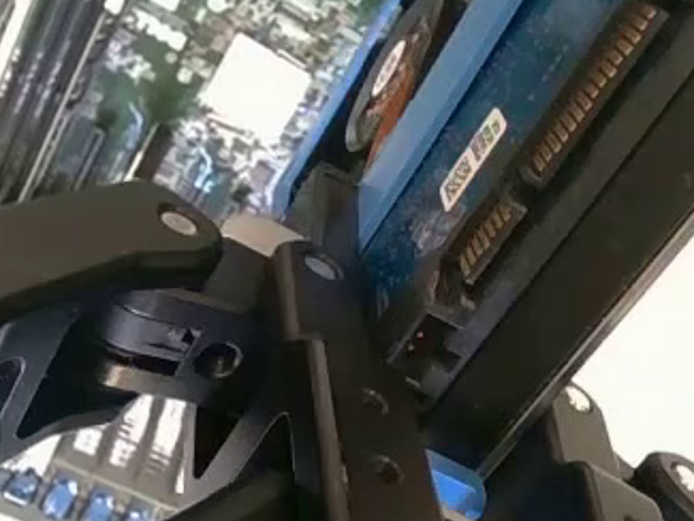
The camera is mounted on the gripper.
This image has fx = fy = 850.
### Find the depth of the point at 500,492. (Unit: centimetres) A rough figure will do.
12 centimeters

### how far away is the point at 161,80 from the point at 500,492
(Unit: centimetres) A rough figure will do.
38 centimeters

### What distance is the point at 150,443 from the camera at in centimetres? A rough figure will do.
49 centimeters

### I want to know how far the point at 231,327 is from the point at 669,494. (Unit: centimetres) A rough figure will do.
6 centimeters

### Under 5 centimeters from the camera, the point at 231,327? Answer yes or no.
No

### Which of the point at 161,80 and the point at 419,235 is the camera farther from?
The point at 161,80

